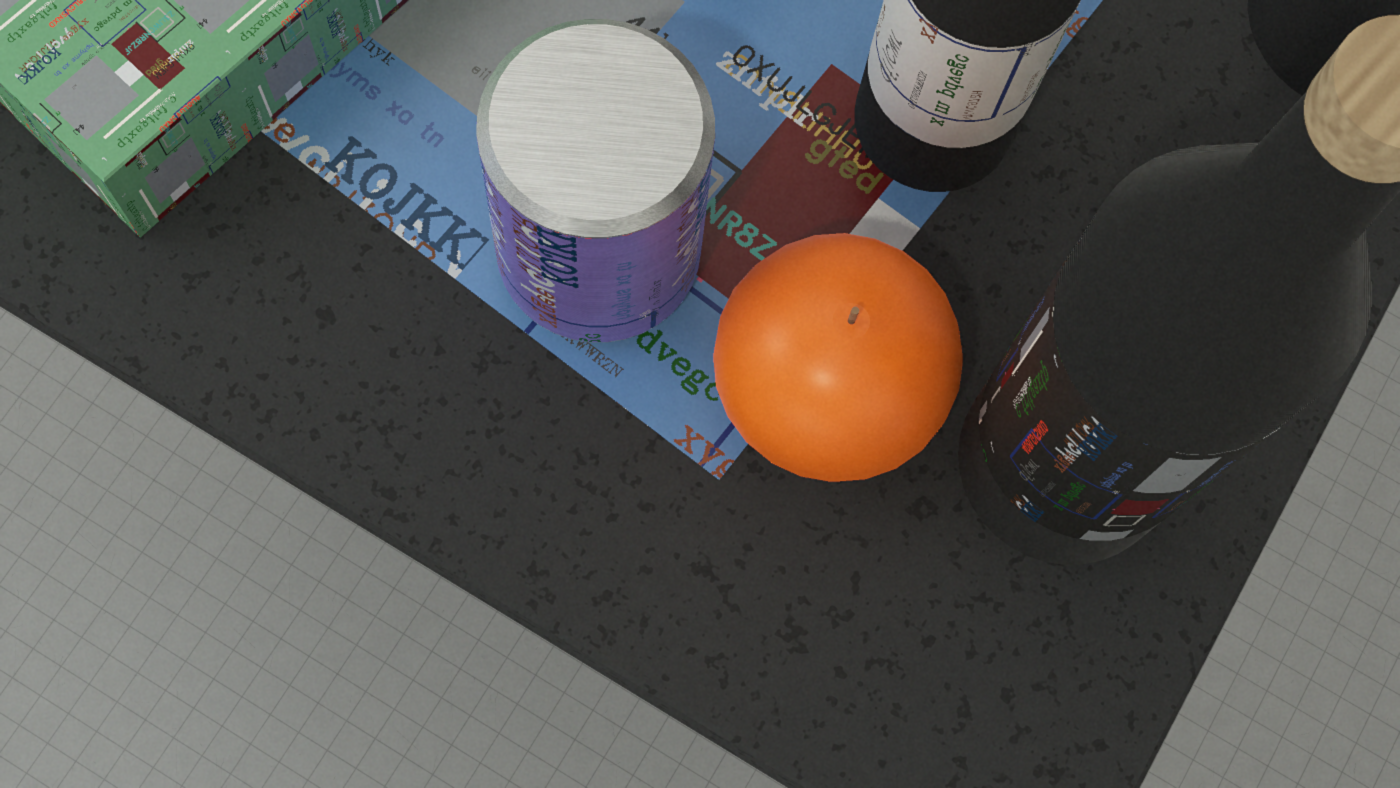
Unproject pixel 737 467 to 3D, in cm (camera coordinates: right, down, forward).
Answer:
(1.3, 2.6, 66.1)

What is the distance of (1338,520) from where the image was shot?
1.558 m

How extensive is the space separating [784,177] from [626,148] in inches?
5.15

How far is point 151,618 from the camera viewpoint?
4.890 ft

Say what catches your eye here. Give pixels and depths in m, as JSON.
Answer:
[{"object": "can", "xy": [596, 176], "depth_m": 0.572}]

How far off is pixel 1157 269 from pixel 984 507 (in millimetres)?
199

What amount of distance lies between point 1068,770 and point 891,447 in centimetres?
13.0

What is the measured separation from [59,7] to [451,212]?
0.151 m

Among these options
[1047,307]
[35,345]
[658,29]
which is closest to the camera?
[1047,307]

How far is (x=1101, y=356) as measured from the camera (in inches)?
19.31

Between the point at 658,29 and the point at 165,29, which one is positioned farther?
the point at 658,29

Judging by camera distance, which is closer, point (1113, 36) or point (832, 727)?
point (832, 727)

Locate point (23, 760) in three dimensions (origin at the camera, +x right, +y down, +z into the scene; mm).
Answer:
(-525, 284, 1454)

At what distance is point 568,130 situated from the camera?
0.576 m

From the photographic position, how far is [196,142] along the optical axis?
65.7 cm

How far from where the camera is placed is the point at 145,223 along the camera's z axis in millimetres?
670

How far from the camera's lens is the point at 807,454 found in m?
0.609

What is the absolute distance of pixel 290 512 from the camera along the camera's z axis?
1520 millimetres
